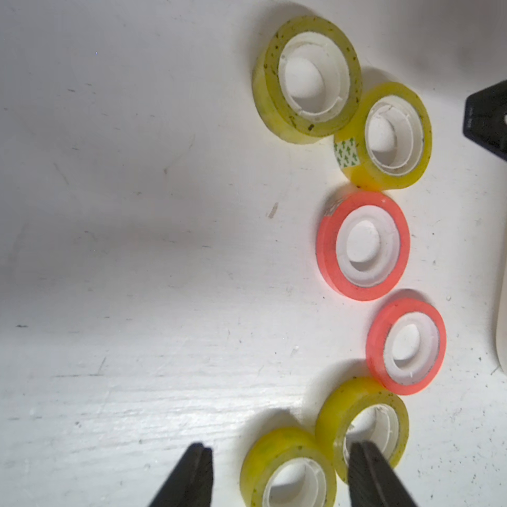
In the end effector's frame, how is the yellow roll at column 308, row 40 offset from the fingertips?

right 11 millimetres, up 97 millimetres, forward 119 millimetres

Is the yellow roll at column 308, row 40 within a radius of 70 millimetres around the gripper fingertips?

no

